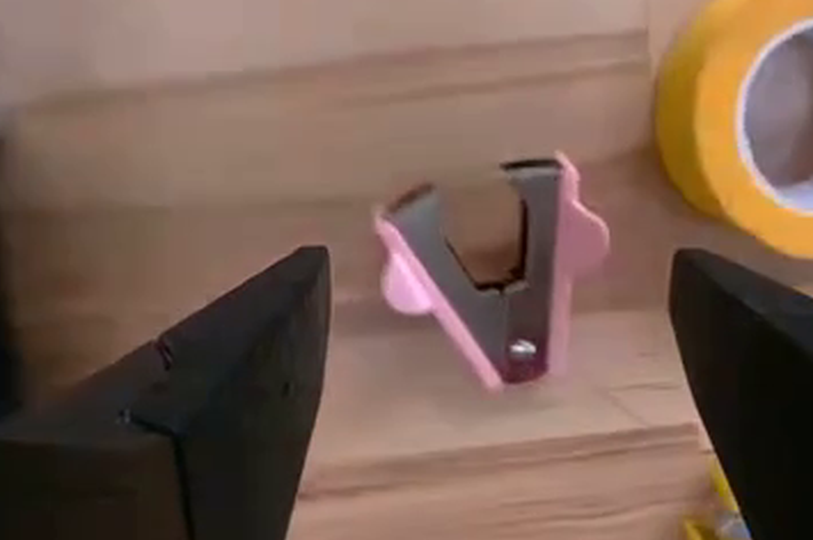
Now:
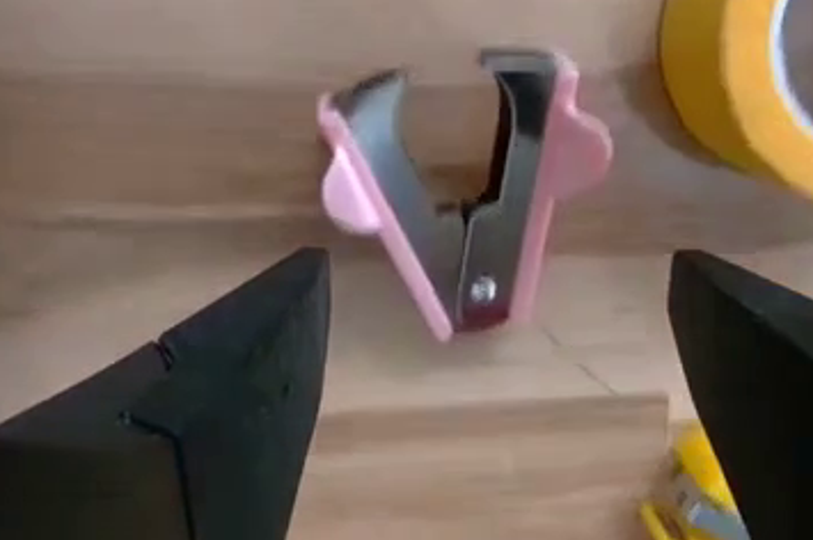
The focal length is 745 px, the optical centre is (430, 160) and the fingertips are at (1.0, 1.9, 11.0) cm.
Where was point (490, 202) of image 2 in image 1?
[519, 280]
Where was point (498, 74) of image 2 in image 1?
[515, 181]
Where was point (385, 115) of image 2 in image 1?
[427, 219]
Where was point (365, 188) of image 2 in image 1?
[416, 277]
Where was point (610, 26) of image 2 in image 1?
[612, 119]
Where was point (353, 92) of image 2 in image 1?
[398, 205]
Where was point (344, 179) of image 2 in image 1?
[399, 271]
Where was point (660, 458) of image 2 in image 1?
[697, 480]
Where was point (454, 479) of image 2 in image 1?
[514, 508]
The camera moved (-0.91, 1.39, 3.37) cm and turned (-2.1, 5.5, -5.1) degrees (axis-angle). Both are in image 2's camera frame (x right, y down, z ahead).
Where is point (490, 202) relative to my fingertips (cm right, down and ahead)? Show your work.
Match in image 1: (519, 280)
Lens distortion: small
Without the rotation = (519, 280) rotated by (2.1, -5.5, 5.1) degrees = (437, 256)
Shift in y = 256 − 202 = 54 px
Pixels from centre = 256 − 160 = 96 px
Depth = (focal length × move down − pixels from centre × move ahead) / shift = (745 × 1.39 − 96 × 3.37) / 54 = (1035.55 − 323.52) / 54 = 712.03 / 54 = 13.2 cm
Right of the camera = (x − centre x) × depth / focal length = (490 − 430) × 13.2 / 745 = 1.1 cm
Down from the camera = (y − centre y) × depth / focal length = (202 − 160) × 13.2 / 745 = 0.7 cm
From the fingertips = (right, down, depth) − fingertips = (1.1, 0.7, 13.2) − (1.0, 1.9, 11.0) = (0.1, -1.2, 2.2) cm
Between the fingers? no
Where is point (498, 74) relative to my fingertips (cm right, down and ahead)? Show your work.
Match in image 1: (515, 181)
Lens distortion: small
Without the rotation = (515, 181) rotated by (2.1, -5.5, 5.1) degrees = (442, 158)
Shift in y = 158 − 74 = 84 px
Pixels from centre = 158 − 160 = -2 px
Depth = (focal length × move down − pixels from centre × move ahead) / shift = (745 × 1.39 − (-2) × 3.37) / 84 = (1035.55 − (-6.74)) / 84 = 1042.29 / 84 = 12.4 cm
Right of the camera = (x − centre x) × depth / focal length = (498 − 430) × 12.4 / 745 = 1.1 cm
Down from the camera = (y − centre y) × depth / focal length = (74 − 160) × 12.4 / 745 = -1.4 cm
From the fingertips = (right, down, depth) − fingertips = (1.1, -1.4, 12.4) − (1.0, 1.9, 11.0) = (0.1, -3.3, 1.4) cm
Between the fingers? no
